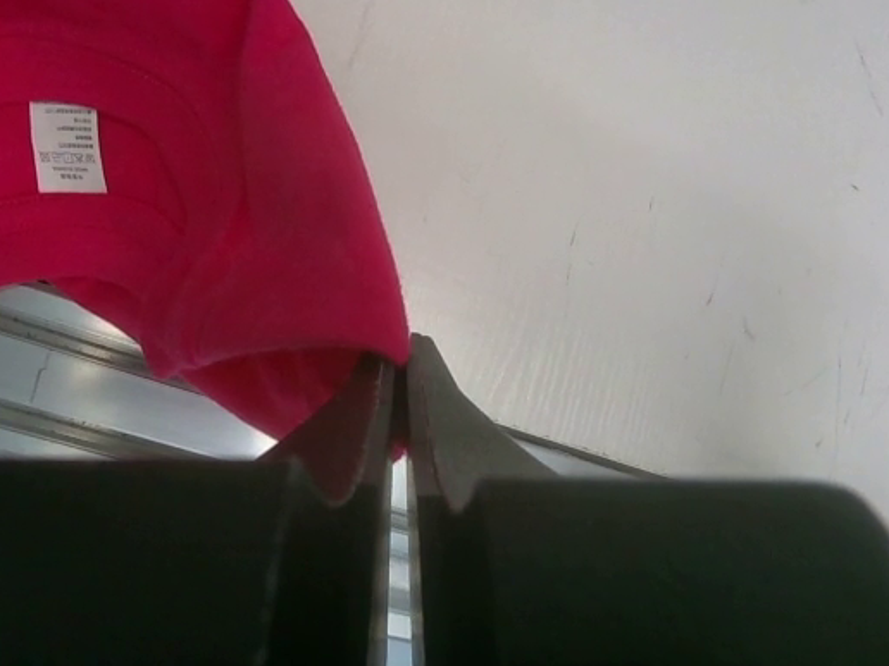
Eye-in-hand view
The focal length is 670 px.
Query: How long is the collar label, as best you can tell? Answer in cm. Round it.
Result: 3 cm
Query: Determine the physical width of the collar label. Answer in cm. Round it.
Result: 2 cm
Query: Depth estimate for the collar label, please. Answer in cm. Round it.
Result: 22 cm
